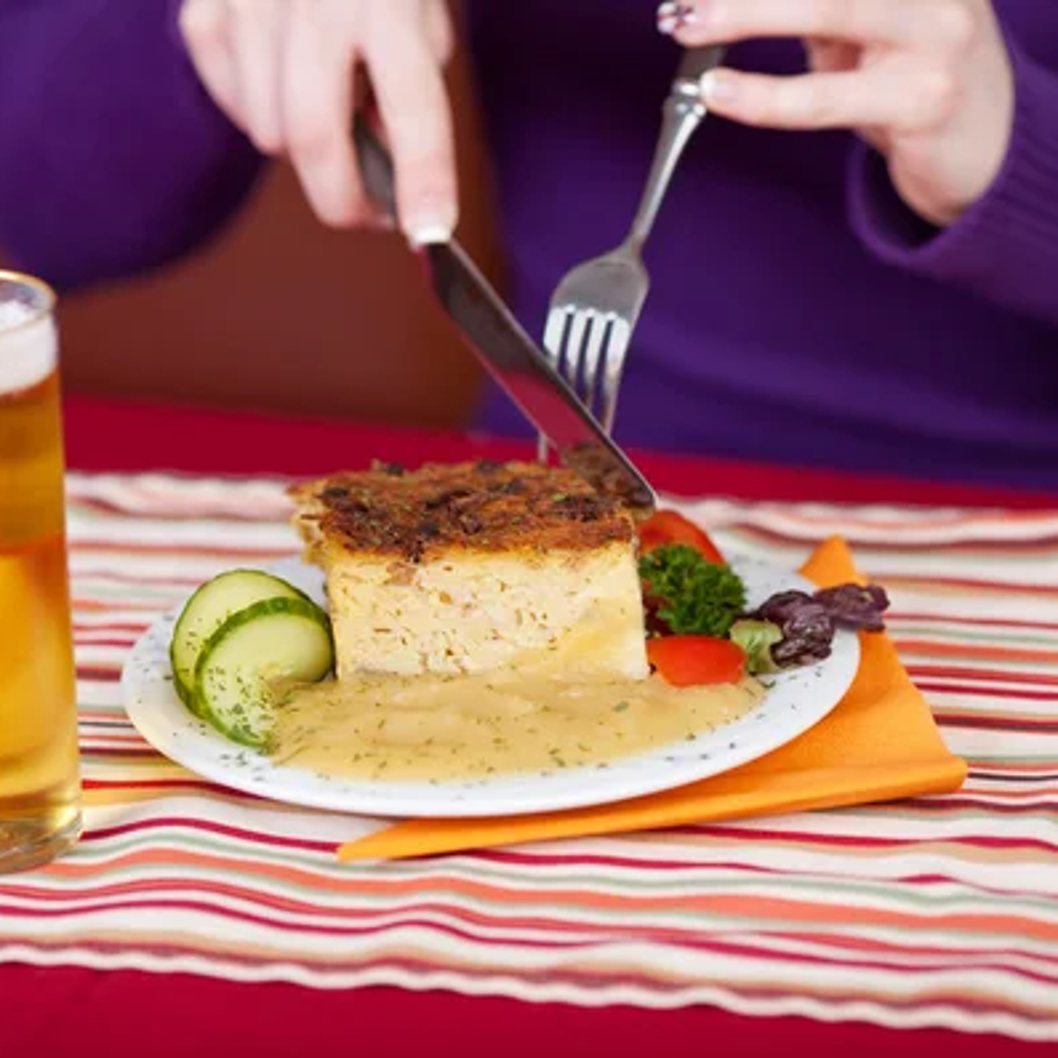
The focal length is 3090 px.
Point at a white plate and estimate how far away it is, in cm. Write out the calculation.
Pixel: (489, 792)
Edge pixels: (153, 744), (846, 691)
Size in pixels = √((846 - 153)² + (744 - 691)²) = 695 px
Physical size ≈ 22.2 cm
Distance = focal length × physical size / size in pixels = 3090 × 22.2 / 695 = 98.7 cm
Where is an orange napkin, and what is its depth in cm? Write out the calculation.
Pixel: (774, 784)
Edge pixels: (342, 859), (928, 715)
Size in pixels = √((928 - 342)² + (859 - 715)²) = 603 px
Physical size ≈ 19.6 cm
Distance = focal length × physical size / size in pixels = 3090 × 19.6 / 603 = 100.4 cm
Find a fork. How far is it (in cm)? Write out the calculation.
Pixel: (622, 270)
Edge pixels: (542, 457), (702, 51)
Size in pixels = √((702 - 542)² + (457 - 51)²) = 436 px
Physical size ≈ 16.4 cm
Distance = focal length × physical size / size in pixels = 3090 × 16.4 / 436 = 116.2 cm
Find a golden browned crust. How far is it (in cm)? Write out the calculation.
Pixel: (462, 510)
Edge pixels: (299, 507), (627, 513)
Size in pixels = √((627 - 299)² + (513 - 507)²) = 328 px
Physical size ≈ 11.3 cm
Distance = focal length × physical size / size in pixels = 3090 × 11.3 / 328 = 106.5 cm
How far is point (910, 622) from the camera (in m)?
1.153
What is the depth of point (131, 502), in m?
1.276
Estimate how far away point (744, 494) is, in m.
1.296
